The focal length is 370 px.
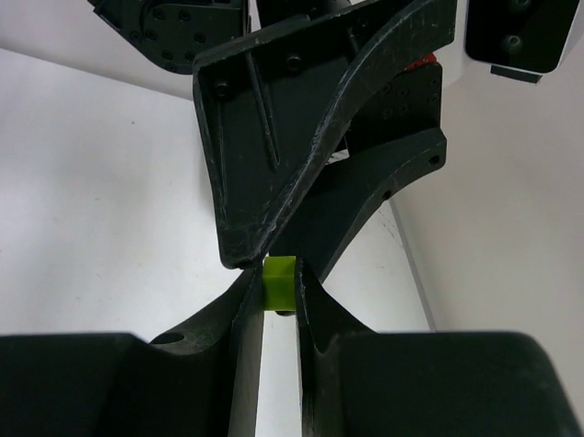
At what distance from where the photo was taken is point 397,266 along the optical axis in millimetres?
628

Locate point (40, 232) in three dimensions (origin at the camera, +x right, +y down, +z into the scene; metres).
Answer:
(-0.285, 0.016, 0.411)

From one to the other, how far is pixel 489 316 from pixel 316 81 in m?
0.51

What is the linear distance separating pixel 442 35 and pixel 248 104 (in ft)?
0.26

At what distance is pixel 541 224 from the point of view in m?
0.48

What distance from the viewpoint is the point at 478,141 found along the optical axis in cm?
59.2

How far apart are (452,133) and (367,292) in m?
0.32

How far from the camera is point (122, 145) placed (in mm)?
526

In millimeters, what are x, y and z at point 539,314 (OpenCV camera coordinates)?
(320, 124, 463)

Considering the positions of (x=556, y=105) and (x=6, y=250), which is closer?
(x=6, y=250)

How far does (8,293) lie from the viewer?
0.36 m

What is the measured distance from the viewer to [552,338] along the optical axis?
1.457 ft

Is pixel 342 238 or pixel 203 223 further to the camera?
pixel 203 223

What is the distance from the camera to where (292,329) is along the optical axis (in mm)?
475

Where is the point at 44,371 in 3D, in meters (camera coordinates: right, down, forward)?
(-0.022, 0.014, 0.032)

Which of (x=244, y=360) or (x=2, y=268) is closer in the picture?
(x=244, y=360)

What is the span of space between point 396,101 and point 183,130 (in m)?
0.48

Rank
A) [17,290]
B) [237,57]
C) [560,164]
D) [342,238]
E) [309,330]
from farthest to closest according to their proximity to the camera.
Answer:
[560,164] > [17,290] > [342,238] > [237,57] > [309,330]

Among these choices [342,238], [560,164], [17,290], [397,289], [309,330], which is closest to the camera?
[309,330]

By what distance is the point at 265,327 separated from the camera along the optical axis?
1.515 ft

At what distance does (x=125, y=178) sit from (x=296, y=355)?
1.078 feet

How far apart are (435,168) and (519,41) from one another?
68 mm

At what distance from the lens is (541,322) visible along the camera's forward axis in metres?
0.46
